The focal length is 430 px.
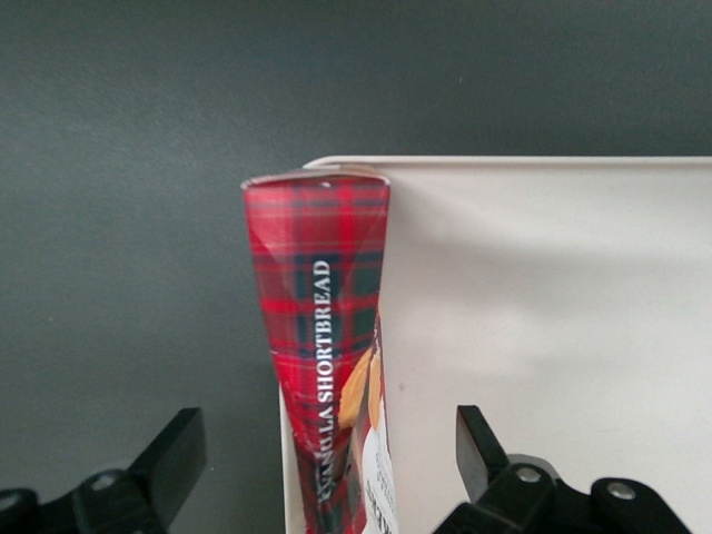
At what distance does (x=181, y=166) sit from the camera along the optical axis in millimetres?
226

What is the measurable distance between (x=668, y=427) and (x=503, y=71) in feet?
0.760

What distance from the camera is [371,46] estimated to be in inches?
8.61

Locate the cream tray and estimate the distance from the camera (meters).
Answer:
[555, 313], 0.245 meters

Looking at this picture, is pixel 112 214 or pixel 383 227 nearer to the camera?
pixel 383 227

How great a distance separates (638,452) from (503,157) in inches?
7.84

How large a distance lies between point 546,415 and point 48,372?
29.1 cm

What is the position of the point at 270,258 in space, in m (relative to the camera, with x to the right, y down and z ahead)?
(-0.024, -0.004, 0.115)

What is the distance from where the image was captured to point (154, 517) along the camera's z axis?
8.4 centimetres

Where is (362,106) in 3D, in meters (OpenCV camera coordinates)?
(0.002, -0.087, 0.224)

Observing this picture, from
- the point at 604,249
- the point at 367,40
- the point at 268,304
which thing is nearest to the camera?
the point at 268,304

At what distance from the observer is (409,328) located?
0.798ft

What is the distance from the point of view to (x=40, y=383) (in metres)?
0.245

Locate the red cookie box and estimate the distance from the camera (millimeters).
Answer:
(323,323), 116 millimeters

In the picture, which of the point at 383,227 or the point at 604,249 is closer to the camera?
the point at 383,227

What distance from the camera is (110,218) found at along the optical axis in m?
0.230

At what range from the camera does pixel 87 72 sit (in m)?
0.217

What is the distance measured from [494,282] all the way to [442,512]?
147mm

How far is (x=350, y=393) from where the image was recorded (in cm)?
12.4
